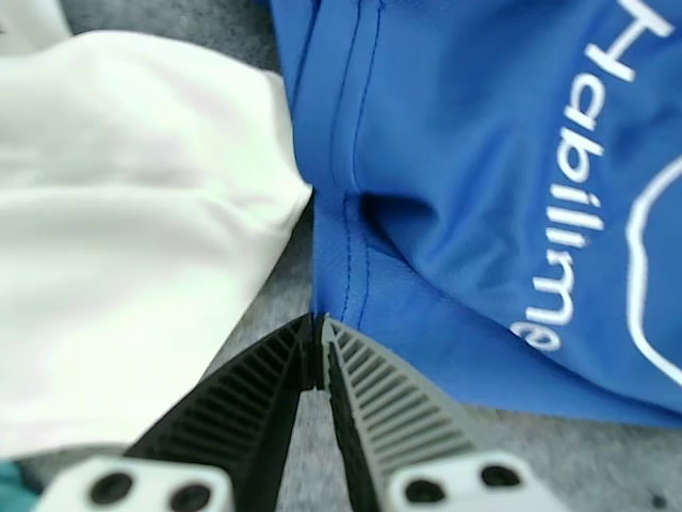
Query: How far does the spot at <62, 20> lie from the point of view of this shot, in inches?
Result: 5.4 in
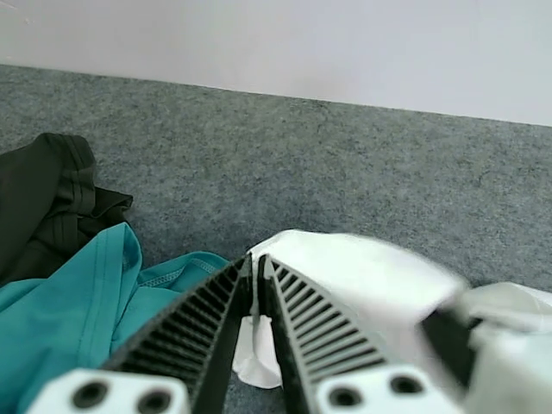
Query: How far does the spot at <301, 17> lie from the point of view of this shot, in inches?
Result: 14.3 in
